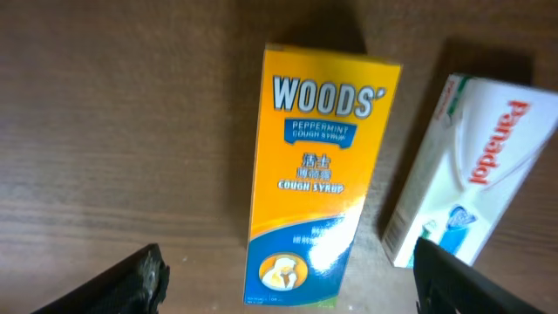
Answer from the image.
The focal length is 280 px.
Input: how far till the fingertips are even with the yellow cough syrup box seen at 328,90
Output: 4.6 cm forward.
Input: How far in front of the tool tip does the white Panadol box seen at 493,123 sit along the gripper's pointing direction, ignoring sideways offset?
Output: Approx. 6.6 cm.
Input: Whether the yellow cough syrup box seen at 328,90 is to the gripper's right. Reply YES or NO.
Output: YES
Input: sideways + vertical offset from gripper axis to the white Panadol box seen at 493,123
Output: 11.0 cm right and 2.7 cm up.
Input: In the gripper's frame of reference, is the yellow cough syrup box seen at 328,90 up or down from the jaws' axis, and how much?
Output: 4.7 cm up.
